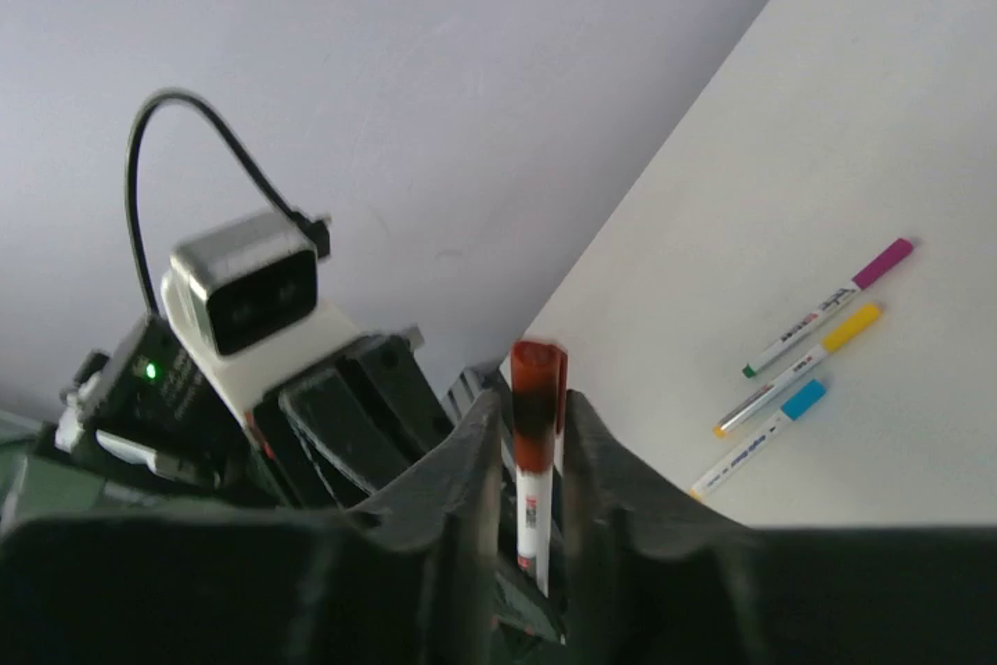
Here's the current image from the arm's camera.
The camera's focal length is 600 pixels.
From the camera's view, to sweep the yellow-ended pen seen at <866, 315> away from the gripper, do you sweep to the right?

yes

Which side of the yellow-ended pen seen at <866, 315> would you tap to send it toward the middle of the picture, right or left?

right

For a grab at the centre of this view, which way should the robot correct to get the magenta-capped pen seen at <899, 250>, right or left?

right

